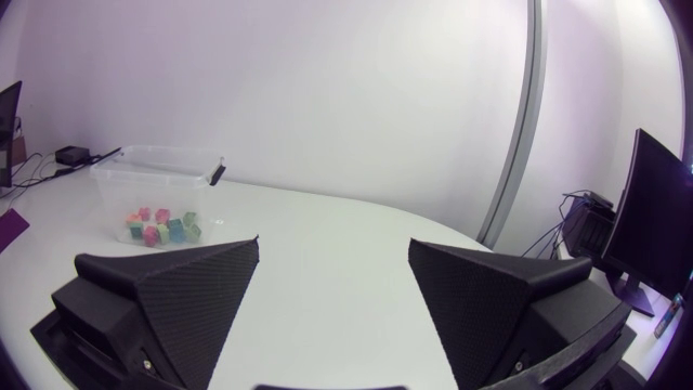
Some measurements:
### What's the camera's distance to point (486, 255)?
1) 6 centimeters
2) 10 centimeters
1

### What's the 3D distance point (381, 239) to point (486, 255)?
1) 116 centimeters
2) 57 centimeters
2

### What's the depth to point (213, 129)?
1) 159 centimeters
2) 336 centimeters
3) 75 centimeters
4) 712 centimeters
3

